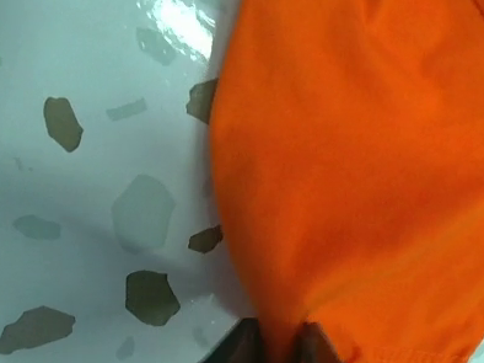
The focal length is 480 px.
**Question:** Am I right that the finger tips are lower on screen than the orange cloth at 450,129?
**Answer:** yes

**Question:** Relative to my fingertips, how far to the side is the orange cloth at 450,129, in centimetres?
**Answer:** right by 6

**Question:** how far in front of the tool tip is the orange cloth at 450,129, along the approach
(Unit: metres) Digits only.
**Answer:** 0.07

